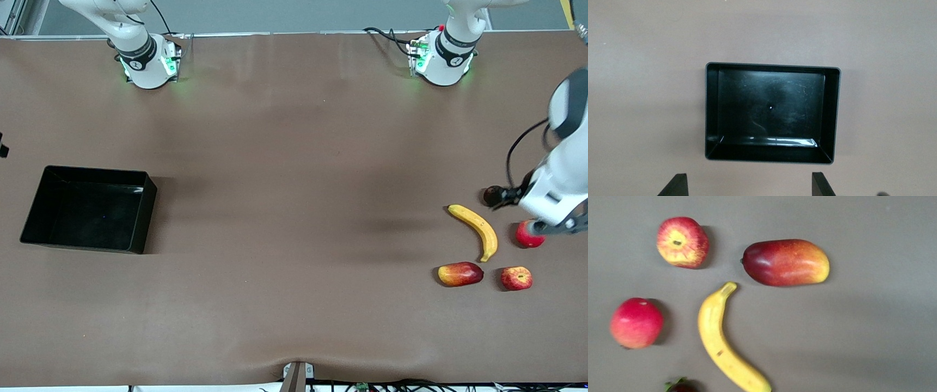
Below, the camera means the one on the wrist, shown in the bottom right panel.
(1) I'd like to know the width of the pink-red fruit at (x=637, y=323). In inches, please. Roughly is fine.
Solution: 3 in
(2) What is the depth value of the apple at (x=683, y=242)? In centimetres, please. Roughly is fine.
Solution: 36 cm
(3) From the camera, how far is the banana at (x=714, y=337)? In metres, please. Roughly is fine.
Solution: 0.41 m
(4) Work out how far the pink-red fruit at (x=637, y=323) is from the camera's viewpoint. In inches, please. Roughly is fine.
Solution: 16 in
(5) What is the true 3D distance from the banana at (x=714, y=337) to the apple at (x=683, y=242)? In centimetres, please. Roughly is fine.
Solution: 14 cm
